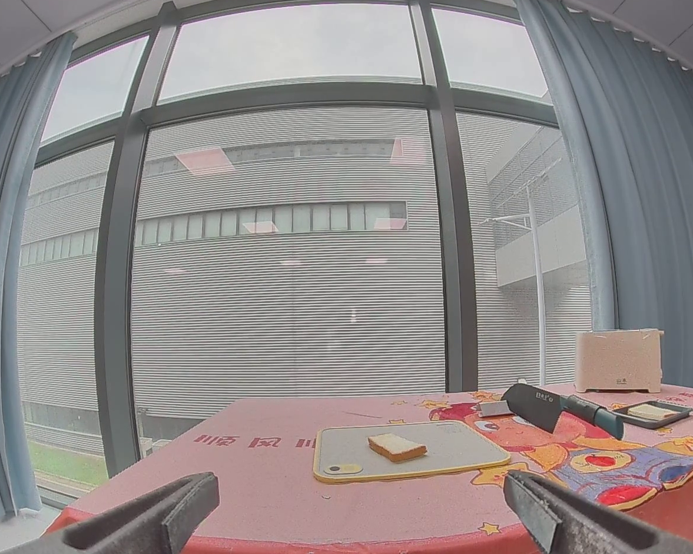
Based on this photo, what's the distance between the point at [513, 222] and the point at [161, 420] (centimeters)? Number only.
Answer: 176
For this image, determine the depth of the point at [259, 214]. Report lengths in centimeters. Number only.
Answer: 128
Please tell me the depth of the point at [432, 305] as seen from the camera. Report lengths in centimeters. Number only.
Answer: 121
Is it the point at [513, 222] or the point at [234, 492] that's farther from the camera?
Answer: point at [513, 222]
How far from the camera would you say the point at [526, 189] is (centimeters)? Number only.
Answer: 127
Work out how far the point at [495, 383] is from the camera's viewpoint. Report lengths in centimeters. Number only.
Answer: 112
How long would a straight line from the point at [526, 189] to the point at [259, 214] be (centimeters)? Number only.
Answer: 116
